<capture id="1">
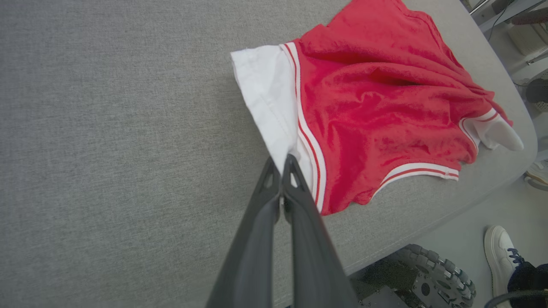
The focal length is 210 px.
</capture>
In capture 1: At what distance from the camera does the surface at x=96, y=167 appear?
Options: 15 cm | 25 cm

15 cm

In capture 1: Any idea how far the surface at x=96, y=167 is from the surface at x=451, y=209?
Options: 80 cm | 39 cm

39 cm

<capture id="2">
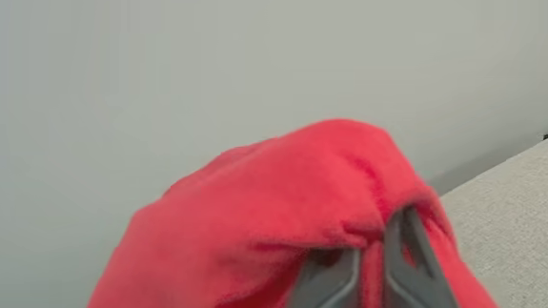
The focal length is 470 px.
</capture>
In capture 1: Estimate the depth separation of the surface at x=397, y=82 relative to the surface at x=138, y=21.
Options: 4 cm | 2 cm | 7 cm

7 cm

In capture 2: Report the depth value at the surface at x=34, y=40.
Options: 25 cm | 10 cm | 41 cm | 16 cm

41 cm

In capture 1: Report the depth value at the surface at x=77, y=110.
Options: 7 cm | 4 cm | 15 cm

15 cm

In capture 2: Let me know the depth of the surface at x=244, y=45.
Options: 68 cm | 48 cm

48 cm

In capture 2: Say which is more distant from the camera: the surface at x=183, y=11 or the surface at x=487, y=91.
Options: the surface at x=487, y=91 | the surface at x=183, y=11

the surface at x=487, y=91

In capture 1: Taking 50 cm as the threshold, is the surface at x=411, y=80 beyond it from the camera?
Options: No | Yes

No

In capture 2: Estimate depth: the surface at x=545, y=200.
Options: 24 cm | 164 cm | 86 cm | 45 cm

45 cm

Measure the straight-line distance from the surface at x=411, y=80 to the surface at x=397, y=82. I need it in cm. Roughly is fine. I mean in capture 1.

2 cm.

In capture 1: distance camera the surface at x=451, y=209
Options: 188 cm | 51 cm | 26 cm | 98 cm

26 cm

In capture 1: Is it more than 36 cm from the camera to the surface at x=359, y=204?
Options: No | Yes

No

